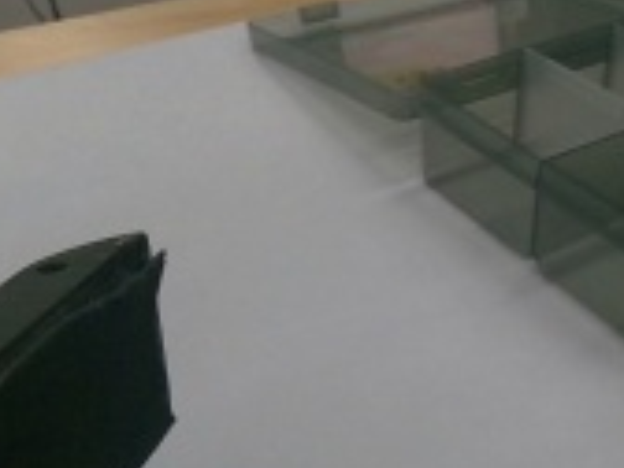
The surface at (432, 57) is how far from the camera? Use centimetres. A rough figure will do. around 38 centimetres
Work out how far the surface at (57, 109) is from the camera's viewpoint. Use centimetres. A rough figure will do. around 36 centimetres
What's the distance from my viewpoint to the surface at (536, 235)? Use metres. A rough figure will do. around 0.25 metres
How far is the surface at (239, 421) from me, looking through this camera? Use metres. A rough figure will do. around 0.22 metres
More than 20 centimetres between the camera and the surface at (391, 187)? yes
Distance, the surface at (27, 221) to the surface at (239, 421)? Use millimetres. around 122 millimetres
